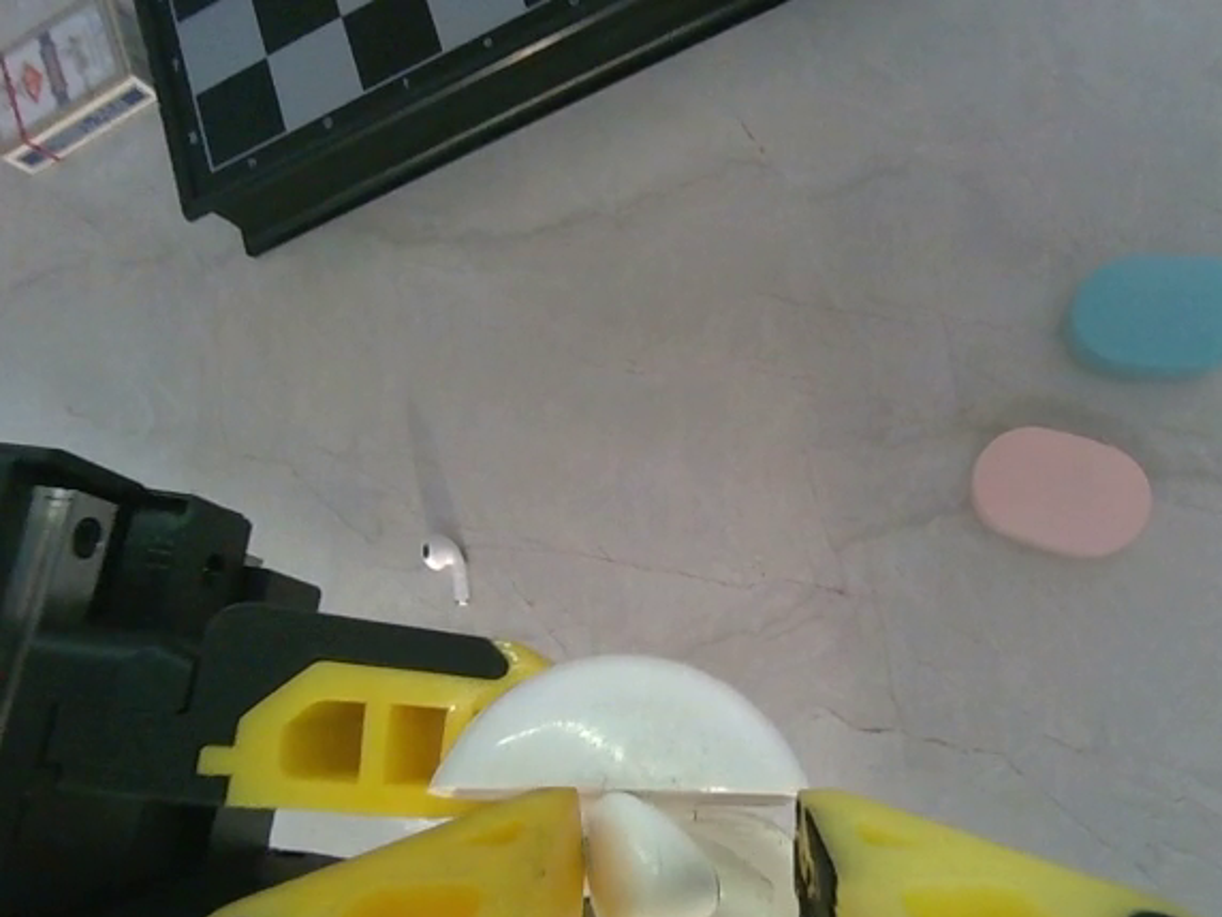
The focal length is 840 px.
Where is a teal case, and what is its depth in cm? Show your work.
Pixel: (1163, 317)
Edge pixels: (1163, 255), (1163, 377)
Size in the image = 377 - 255 = 122 px
Physical size ≈ 4.3 cm
Distance = focal length * physical size / size in the image = 840 * 4.3 / 122 = 29.6 cm
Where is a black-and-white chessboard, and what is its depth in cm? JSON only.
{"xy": [428, 86], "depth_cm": 35.4}
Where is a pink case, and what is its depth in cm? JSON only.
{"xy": [1062, 490], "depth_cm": 29.3}
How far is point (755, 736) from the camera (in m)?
0.10
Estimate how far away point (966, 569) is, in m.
0.32
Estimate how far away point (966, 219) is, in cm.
33.5
